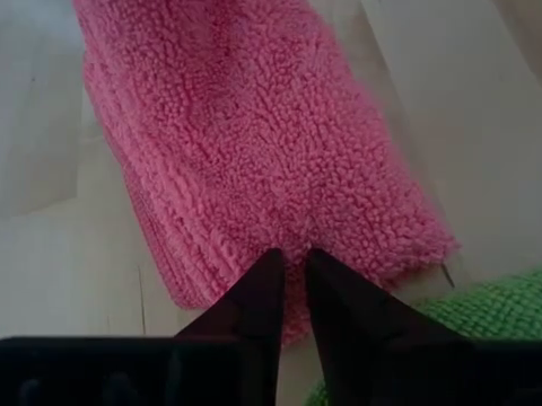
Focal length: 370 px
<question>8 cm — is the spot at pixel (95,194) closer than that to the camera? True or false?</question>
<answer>false</answer>
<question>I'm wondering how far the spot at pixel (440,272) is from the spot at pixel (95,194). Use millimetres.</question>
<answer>136 mm</answer>
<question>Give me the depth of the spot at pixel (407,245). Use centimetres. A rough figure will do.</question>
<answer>10 cm</answer>
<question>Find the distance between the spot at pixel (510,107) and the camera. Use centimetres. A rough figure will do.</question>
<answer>12 cm</answer>
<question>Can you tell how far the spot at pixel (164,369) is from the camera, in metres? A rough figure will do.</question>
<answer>0.03 m</answer>
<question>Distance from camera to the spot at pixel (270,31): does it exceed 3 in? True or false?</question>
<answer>true</answer>
